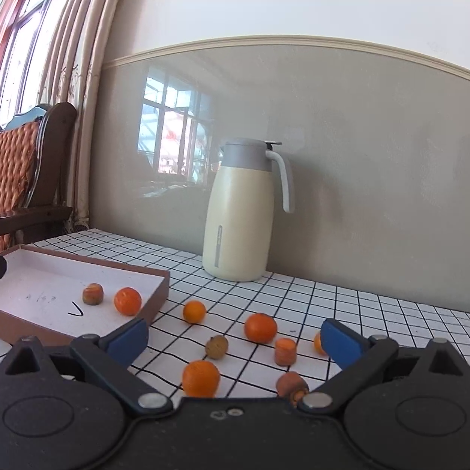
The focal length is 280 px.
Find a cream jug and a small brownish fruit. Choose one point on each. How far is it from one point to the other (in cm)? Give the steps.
Cream jug: at (239, 225), depth ≈ 51.5 cm
Small brownish fruit: at (216, 347), depth ≈ 30.3 cm
Gap across the image ≈ 16.0 cm
Depth gap = 51.5 - 30.3 = 21.2 cm
Distance = √(gap across the image² + depth gap²) = √(16.0² + 21.2²) = 26.6 cm
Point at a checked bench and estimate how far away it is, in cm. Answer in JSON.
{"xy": [393, 311], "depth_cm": 47.3}
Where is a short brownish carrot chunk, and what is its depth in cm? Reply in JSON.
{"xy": [93, 293], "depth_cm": 37.3}
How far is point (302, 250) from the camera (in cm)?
62.5
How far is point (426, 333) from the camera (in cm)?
39.5
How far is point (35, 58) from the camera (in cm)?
103.1
